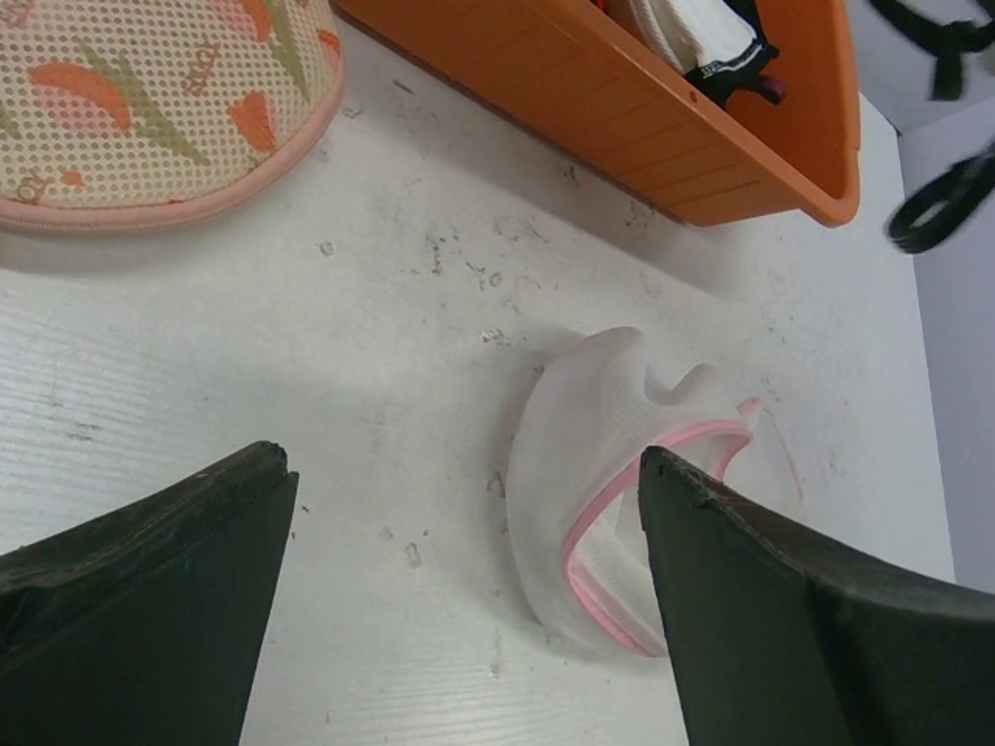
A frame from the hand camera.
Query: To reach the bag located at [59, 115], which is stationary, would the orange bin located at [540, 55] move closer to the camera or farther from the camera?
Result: Closer
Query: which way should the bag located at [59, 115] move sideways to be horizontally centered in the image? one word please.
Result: Right
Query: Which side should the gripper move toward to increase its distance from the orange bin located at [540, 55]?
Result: Left
